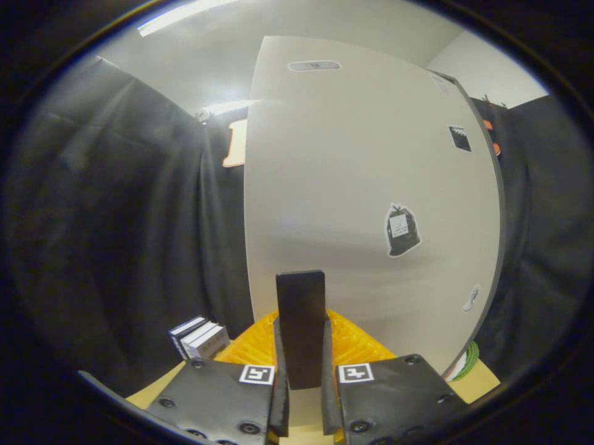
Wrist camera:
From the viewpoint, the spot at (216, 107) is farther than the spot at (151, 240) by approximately 29.1 cm.
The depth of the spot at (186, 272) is 79.5 cm.
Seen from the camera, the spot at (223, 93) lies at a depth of 95.0 cm.
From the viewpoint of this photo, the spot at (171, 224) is 76.3 cm away.
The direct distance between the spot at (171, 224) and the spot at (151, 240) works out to 12.8 cm.
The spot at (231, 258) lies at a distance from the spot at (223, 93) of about 112.1 cm.
